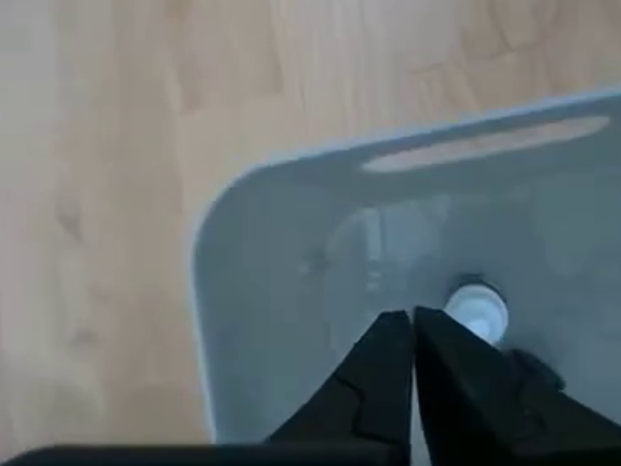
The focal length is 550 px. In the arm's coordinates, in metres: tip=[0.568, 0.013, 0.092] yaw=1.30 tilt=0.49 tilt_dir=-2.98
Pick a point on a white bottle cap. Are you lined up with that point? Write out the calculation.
White bottle cap: pixel (475, 311)
Spot straight below the gripper: (434, 305)
Gap right in the picture ~ 0.014 m
Gap up in the picture ~ -0.001 m
Picture right, in the arm's axes = (cos(yaw), sin(yaw)) = (cos(1.30), sin(1.30)) = (0.267, 0.964)
Picture up, in the arm's axes = (-sin(yaw), cos(yaw)) = (-0.964, 0.267)
Move = gap right * picture right + gap up * picture up = 0.014 * (0.267, 0.964) + (-0.001) * (-0.964, 0.267) = (0.005, 0.013) m
New position = tip + move = (0.568, 0.013) + (0.005, 0.013) = (0.573, 0.026) m
Distance to move = sqrt(0.005**2 + 0.013**2) = 0.014 m
Lined up (within 0.02 m)? 0.014 < 0.02, so yes
